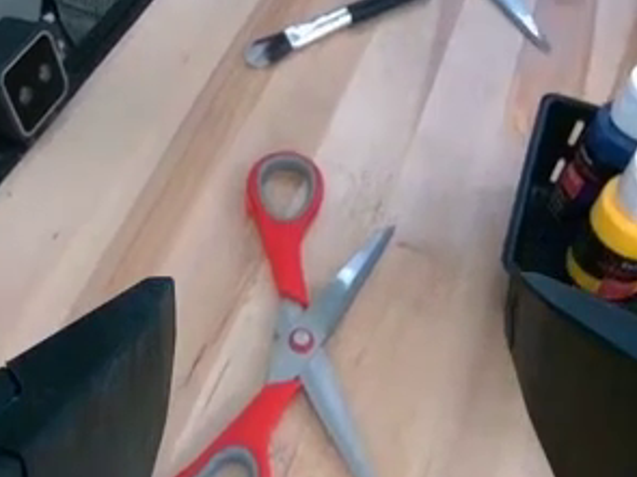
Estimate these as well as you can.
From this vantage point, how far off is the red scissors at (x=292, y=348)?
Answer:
30.7 centimetres
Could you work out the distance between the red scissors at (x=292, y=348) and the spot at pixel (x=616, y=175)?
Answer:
15.4 centimetres
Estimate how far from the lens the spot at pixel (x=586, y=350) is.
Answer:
9.4 centimetres
